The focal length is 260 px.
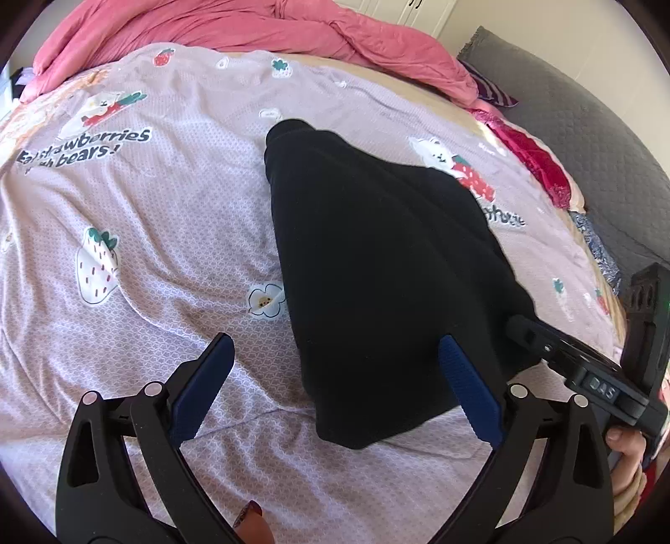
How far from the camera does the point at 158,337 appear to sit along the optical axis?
0.129 metres

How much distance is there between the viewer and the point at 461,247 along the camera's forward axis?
176mm

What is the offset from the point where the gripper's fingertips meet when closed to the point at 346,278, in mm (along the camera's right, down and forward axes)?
(7, -29, 2)

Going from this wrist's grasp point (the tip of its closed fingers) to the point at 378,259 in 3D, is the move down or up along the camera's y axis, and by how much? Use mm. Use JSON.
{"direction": "up", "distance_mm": 39}

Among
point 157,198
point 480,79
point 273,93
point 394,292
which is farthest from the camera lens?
point 480,79

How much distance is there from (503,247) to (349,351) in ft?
0.942

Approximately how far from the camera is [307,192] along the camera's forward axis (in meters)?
0.160

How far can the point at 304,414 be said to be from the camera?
13.2 cm

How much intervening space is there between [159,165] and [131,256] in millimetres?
107

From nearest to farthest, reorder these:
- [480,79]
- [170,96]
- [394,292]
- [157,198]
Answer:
1. [394,292]
2. [157,198]
3. [170,96]
4. [480,79]

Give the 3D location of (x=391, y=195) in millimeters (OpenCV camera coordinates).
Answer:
(41, -51, 175)

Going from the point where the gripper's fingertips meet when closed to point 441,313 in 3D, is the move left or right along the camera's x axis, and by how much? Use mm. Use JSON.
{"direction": "right", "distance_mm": 58}

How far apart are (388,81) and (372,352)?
896 millimetres

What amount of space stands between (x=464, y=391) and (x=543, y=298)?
1.030ft

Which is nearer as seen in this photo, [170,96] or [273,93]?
[170,96]

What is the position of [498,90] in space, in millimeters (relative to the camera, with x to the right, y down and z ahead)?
(954, -1023, 1001)

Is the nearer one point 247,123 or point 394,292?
point 394,292

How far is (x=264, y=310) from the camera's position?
6.51 inches

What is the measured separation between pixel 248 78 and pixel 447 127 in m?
0.446

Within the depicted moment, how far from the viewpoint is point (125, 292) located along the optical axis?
131 mm

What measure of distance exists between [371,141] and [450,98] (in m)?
0.880

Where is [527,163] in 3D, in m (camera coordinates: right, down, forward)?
(0.736, -0.394, 0.718)

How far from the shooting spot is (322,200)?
0.155m

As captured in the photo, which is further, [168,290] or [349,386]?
[168,290]

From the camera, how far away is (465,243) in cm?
18.0

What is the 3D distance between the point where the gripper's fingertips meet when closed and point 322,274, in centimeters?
3.2

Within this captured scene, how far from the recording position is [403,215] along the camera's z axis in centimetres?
15.8
